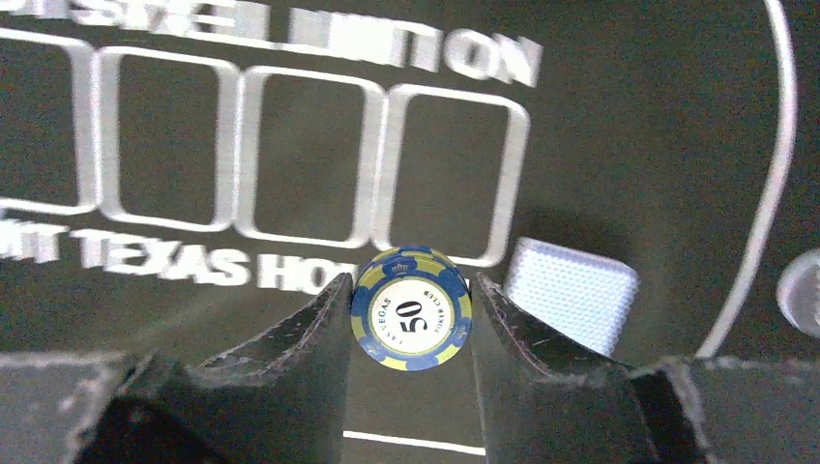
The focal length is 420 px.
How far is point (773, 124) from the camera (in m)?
0.228
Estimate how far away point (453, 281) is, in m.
0.134
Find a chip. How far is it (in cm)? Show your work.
Location: (411, 313)
Opposite edges: (411, 246), (411, 370)
Size in pixels = 370 - 246 = 124 px
Physical size ≈ 4.2 cm
Depth = focal length × physical size / size in pixels = 420 × 4.2 / 124 = 14.2 cm
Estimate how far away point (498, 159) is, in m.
0.231
